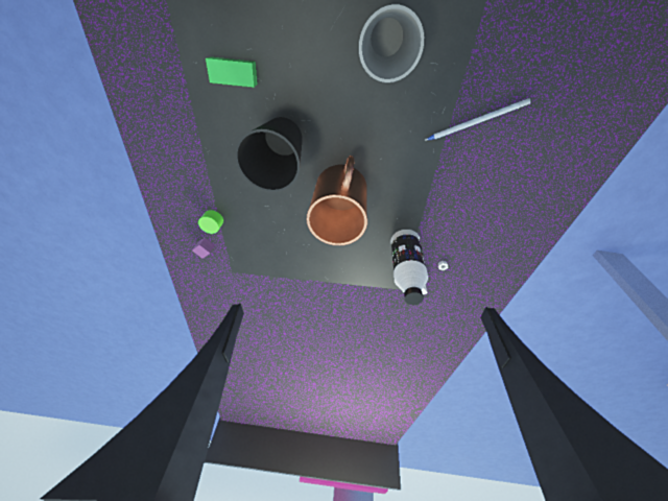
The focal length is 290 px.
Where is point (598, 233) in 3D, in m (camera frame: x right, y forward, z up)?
(1.253, 1.395, 0.082)

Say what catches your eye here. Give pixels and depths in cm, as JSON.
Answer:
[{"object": "cylinder", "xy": [211, 221], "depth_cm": 56.5}, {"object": "mug", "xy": [338, 212], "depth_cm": 54.0}, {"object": "cube", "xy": [204, 247], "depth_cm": 61.1}, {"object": "bottle", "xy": [409, 265], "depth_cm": 49.0}, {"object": "cup", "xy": [391, 43], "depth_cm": 37.7}, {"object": "block", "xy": [232, 71], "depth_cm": 40.3}]

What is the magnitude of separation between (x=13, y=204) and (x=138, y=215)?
701mm

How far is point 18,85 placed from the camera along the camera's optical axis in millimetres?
1190

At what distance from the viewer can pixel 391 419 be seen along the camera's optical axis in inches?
45.33

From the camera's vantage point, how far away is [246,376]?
40.36 inches

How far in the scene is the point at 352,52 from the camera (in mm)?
391

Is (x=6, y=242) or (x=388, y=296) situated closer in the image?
(x=388, y=296)

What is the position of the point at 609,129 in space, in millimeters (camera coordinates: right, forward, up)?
(396, 424, 174)

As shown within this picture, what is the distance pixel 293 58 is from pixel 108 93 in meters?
0.30

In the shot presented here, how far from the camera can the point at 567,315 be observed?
178.1cm

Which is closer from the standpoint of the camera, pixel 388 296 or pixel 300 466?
pixel 388 296

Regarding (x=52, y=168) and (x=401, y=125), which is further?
(x=52, y=168)

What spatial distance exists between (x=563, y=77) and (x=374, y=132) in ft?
0.83

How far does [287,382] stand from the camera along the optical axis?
40.49 inches

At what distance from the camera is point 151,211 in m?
0.59

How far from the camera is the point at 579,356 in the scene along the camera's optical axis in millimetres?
2034

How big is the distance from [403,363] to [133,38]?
3.039 ft
